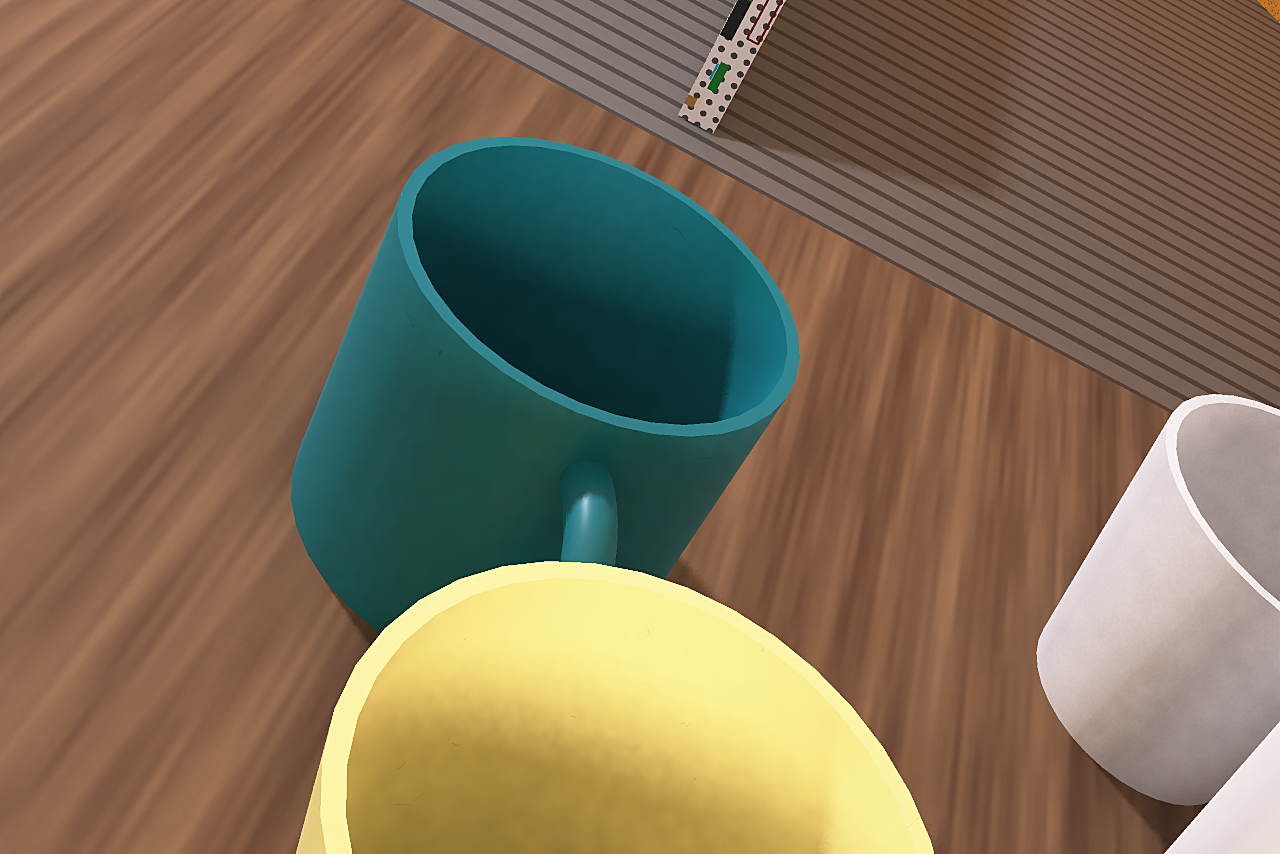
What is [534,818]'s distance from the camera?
251 mm

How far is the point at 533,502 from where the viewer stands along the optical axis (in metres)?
0.298

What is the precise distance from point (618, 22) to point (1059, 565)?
6.725 feet

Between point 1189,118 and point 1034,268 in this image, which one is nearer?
point 1034,268

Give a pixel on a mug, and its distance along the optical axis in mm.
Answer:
[578,317], 376 mm

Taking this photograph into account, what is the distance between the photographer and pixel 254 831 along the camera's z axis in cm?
28.7

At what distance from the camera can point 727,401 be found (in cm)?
35.0

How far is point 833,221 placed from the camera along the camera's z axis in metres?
2.228

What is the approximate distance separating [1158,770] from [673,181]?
0.241 metres

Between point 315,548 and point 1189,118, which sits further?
point 1189,118

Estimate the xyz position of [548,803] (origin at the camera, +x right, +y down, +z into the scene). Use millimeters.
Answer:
(-15, 61, 249)

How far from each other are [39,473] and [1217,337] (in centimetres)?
241.5

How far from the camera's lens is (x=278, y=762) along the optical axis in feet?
0.980

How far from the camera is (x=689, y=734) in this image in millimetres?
237

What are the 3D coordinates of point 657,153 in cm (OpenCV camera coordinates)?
(0.6, -9.3, 52.1)

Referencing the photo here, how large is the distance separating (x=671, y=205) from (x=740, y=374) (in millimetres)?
42

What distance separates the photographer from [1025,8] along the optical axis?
10.458 feet
